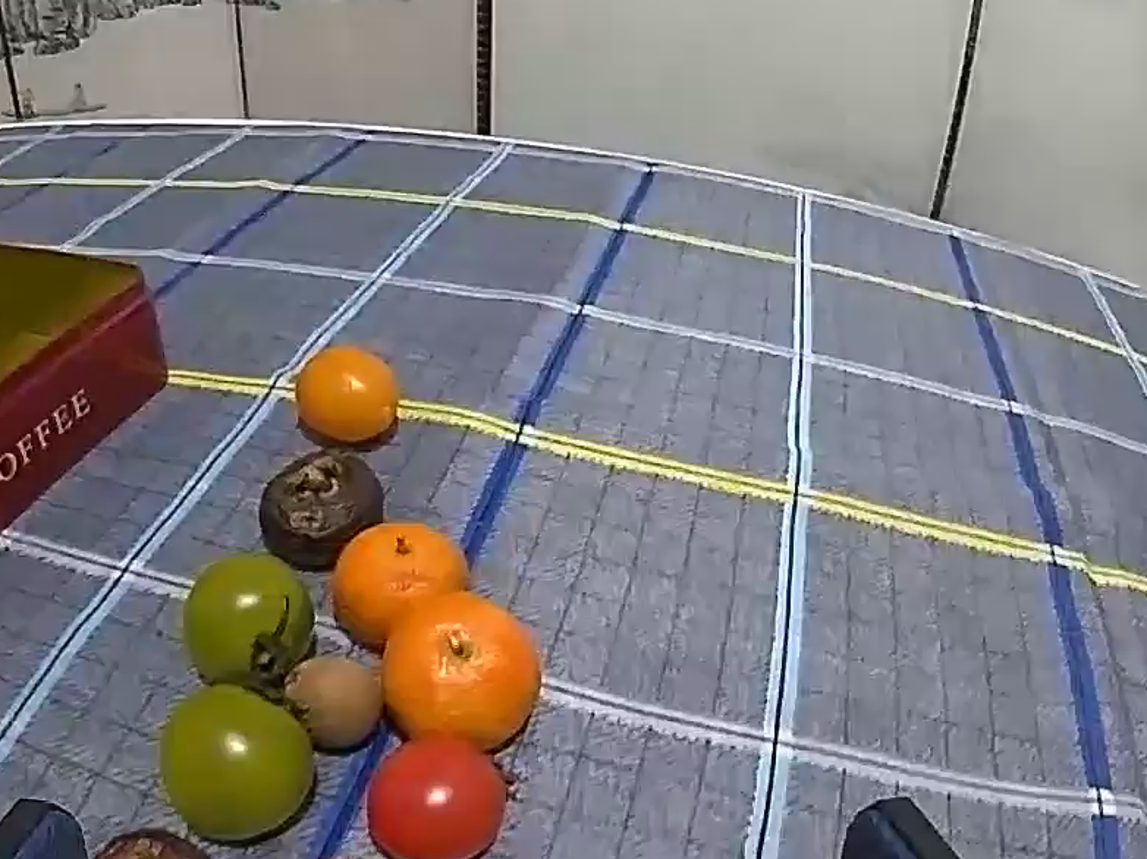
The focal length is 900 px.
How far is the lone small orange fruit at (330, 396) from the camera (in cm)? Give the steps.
Physical span ~ 3.9 cm
Edges: (293, 394), (399, 401)
Span in the image = sqrt((399 - 293)**2 + (401 - 394)**2) = 106 px
Depth = focal length * physical span / span in the image = 900 * 3.9 / 106 = 33.1 cm
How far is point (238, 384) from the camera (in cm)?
36.2
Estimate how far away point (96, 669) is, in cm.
25.1
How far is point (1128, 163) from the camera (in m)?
0.631
